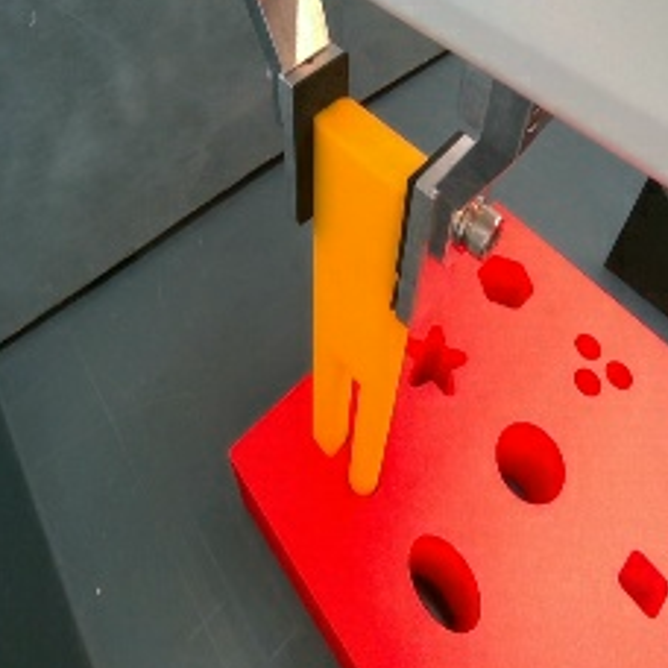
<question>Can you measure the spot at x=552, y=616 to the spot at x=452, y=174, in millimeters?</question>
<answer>around 171 mm</answer>
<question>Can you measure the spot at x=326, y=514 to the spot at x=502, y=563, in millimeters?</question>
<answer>around 86 mm</answer>
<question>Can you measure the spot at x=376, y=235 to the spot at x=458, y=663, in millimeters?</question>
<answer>around 147 mm</answer>
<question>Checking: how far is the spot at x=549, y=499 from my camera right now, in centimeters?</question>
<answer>around 25.1 cm</answer>
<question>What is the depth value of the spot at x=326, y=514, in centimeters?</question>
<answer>around 22.8 cm</answer>
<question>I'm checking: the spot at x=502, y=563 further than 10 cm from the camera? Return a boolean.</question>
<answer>true</answer>
